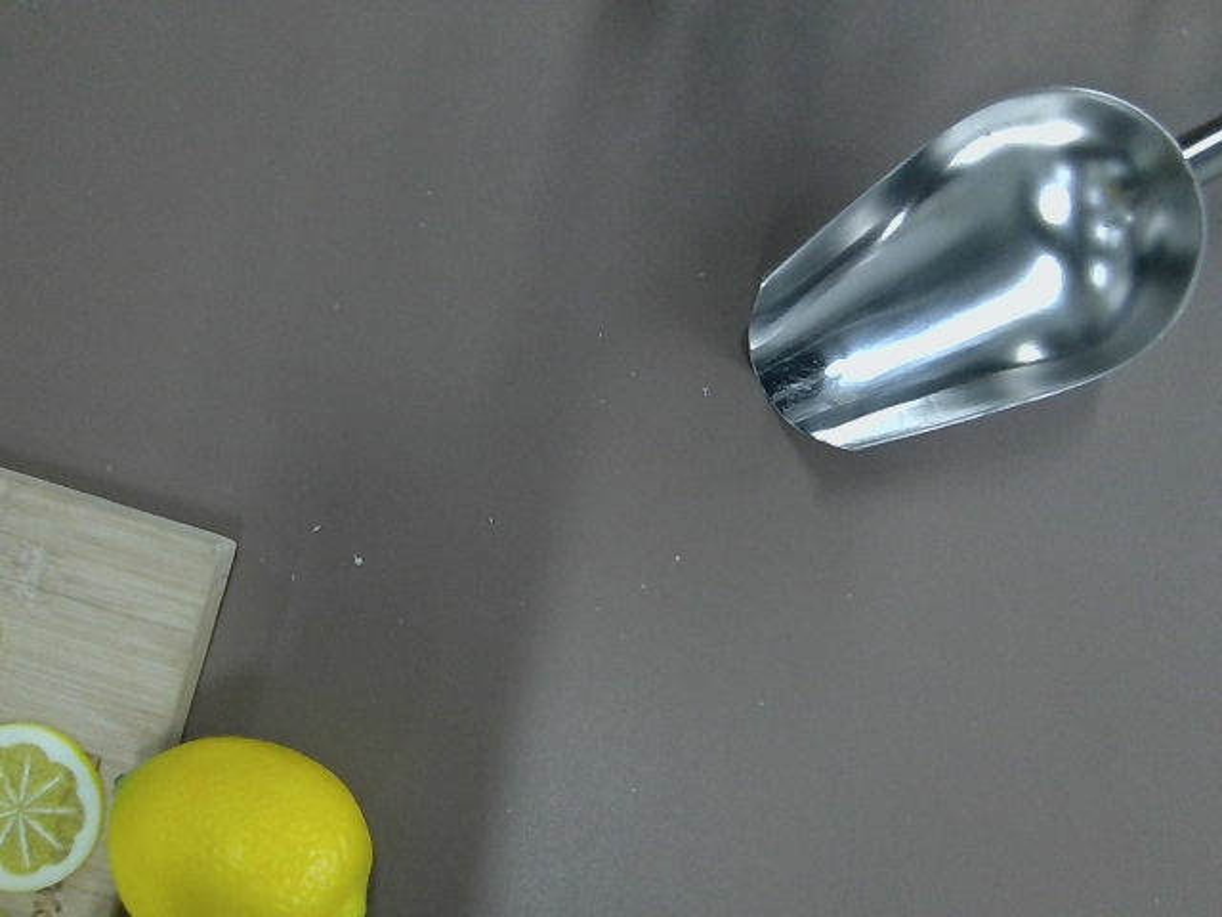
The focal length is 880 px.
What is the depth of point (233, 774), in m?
0.286
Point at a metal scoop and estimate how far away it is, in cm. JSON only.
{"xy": [972, 268], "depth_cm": 30.5}
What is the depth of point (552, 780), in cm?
33.0
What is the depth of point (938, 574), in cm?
32.9
